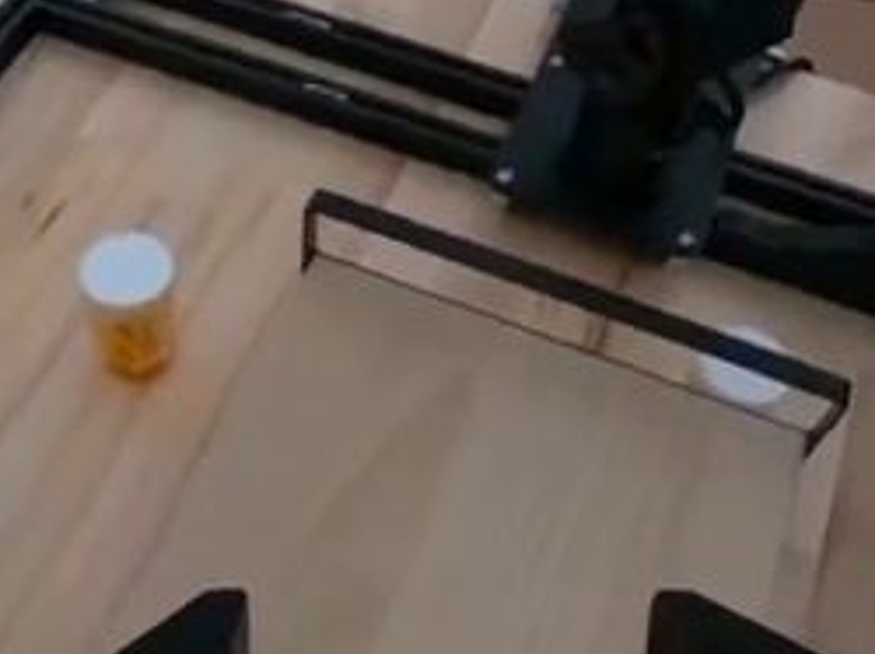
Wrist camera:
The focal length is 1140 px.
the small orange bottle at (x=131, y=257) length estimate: 0.072 meters
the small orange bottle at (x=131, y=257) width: 0.040 meters
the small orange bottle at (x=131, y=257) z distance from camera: 0.538 meters
